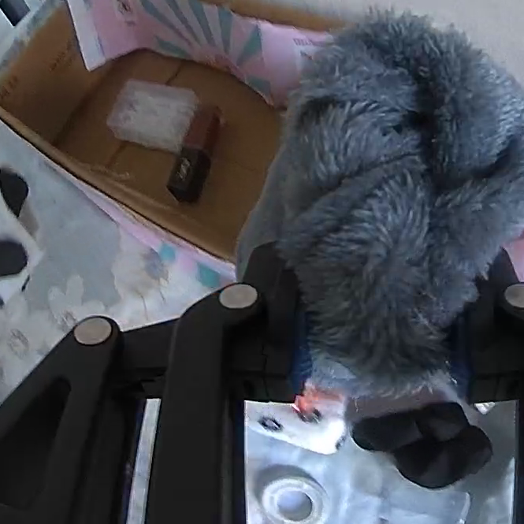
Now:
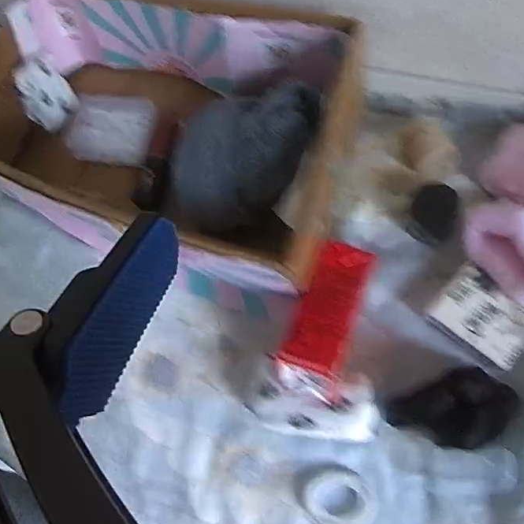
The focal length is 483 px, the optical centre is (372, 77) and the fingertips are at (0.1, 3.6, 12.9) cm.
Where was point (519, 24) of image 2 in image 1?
out of view
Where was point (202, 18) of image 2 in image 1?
[245, 20]
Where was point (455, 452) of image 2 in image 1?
[415, 484]
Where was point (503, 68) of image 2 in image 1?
out of view
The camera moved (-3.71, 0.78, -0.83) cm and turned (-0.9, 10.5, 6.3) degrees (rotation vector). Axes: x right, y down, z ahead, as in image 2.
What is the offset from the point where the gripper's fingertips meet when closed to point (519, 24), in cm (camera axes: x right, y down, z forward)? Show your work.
Match in image 1: out of view, so can't triangulate
Estimated depth: about 28.5 cm
Right of the camera: about 9.0 cm
Down from the camera: about -3.2 cm
From the fingertips = (right, down, depth) - fingertips = (9.0, -3.2, 28.5) - (0.1, 3.6, 12.9) = (8.9, -6.8, 15.6) cm
Between the fingers? no
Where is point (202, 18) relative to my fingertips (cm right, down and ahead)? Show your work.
Match in image 1: (245, 20)
Lens distortion: small
Corrected for the turn = (245, 20) rotated by (0.9, -10.5, -6.3) degrees = (138, 28)
Parallax in x = 138 - 202 = -64 px
Pixels from centre = 138 - 372 = -234 px
Depth = (focal length * move right - pixels from centre * move ahead) / parallax = (483 * (-3.71) - (-234) * (-0.83)) / (-64) = (-1791.93 - 194.22) / (-64) = -1986.15 / (-64) = 31.0 cm
Right of the camera: about -11.4 cm
Down from the camera: about -3.9 cm
From the fingertips = (right, down, depth) - fingertips = (-11.4, -3.9, 31.0) - (0.1, 3.6, 12.9) = (-11.5, -7.5, 18.1) cm
Between the fingers? no
